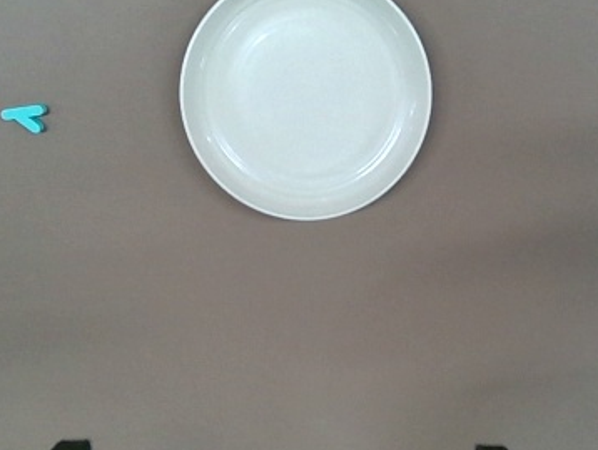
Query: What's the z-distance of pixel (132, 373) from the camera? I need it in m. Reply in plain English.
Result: That's 0.617 meters.
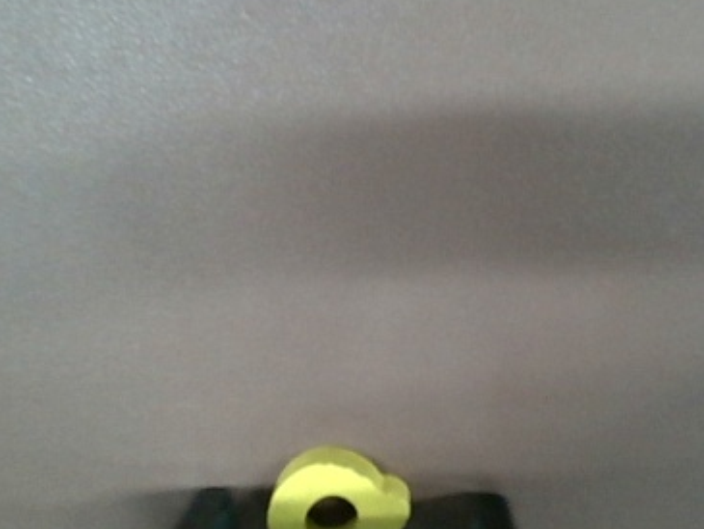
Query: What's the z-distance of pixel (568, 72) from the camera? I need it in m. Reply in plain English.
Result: That's 0.133 meters.
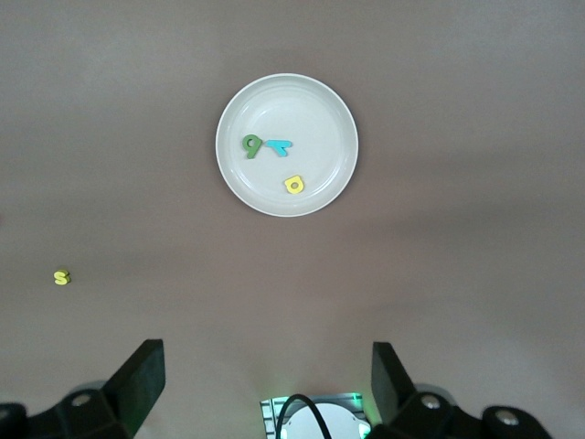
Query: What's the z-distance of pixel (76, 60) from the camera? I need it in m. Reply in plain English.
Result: That's 0.477 meters.
